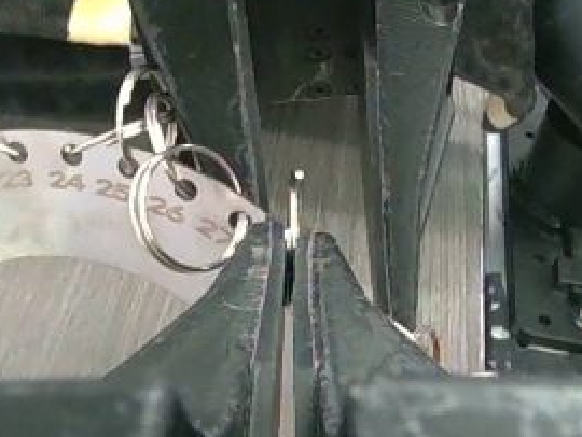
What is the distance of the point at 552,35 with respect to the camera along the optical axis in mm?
384

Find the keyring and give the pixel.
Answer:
(16, 259)

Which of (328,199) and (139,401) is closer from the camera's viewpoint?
(139,401)

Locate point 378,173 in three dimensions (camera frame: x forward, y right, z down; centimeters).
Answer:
(16.7, 1.7, -0.9)

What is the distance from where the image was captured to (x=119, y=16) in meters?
0.401

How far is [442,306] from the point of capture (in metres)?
0.429

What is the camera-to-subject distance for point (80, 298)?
0.406 m

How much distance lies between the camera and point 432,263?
0.446 m

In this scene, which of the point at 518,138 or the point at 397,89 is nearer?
the point at 397,89

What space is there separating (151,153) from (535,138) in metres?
0.331

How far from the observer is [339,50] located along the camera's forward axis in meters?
0.202

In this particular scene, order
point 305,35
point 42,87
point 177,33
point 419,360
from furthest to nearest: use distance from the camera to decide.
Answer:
point 42,87 → point 305,35 → point 177,33 → point 419,360

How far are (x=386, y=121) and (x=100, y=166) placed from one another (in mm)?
55

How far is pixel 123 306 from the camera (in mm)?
406

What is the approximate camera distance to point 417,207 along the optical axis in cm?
16.7

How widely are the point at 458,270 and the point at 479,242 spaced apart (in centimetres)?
2.5

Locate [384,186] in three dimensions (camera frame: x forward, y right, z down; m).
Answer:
(0.166, 0.018, -0.007)
